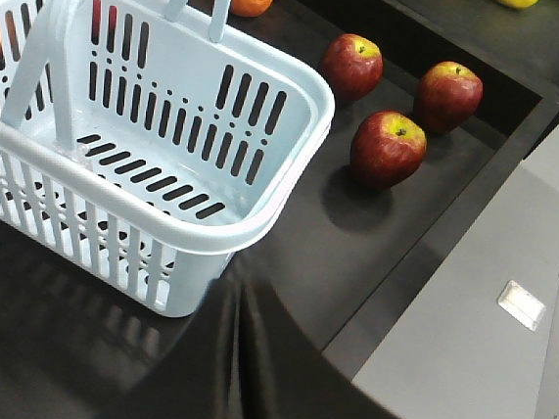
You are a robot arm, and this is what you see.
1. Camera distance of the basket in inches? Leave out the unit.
18.8
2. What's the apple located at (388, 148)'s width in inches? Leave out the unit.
2.7
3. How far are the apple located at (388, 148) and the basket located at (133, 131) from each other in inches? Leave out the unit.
9.8
